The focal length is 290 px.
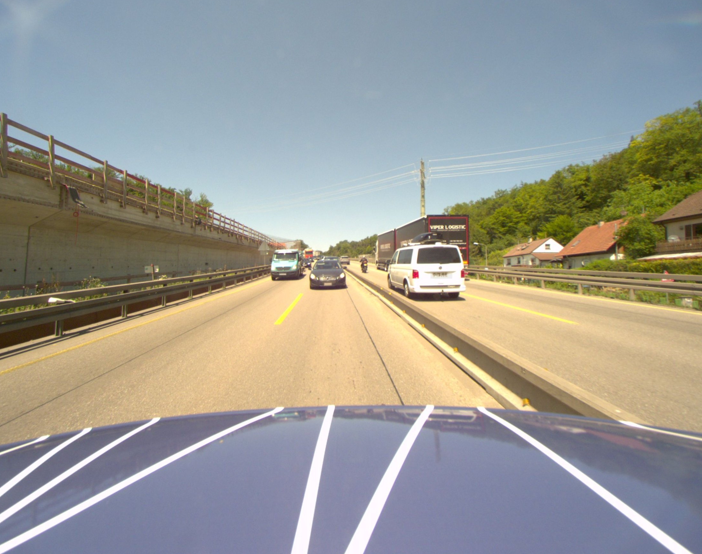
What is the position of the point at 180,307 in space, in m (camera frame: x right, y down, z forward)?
(-6.35, 1.11, 10.43)

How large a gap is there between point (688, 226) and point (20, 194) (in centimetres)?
4332

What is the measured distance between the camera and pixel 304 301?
11408 millimetres

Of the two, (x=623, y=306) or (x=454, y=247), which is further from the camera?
(x=623, y=306)

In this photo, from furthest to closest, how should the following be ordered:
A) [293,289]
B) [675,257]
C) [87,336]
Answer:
[675,257]
[293,289]
[87,336]

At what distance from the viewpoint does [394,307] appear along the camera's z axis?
8347 mm

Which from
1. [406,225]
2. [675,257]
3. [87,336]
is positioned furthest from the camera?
[675,257]

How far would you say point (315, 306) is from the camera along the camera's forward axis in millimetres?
9964

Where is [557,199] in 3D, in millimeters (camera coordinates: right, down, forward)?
(48441, -18479, 71656)

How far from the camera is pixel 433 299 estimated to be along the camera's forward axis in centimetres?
835

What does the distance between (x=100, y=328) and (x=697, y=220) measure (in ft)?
135

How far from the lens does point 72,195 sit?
9070 mm

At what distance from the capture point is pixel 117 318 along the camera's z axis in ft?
28.3

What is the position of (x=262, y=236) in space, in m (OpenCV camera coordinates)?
(-12.72, -5.78, 40.23)

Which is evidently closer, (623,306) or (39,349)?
(39,349)

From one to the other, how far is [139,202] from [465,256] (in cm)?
1426

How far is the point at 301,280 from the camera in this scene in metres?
21.0

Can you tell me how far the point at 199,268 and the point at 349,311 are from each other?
1788 cm

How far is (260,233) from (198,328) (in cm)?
3462

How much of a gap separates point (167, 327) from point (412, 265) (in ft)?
25.7

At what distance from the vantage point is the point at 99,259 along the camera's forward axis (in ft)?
39.7

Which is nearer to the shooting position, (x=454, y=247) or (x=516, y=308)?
(x=454, y=247)

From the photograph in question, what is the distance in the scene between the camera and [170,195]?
15439 mm
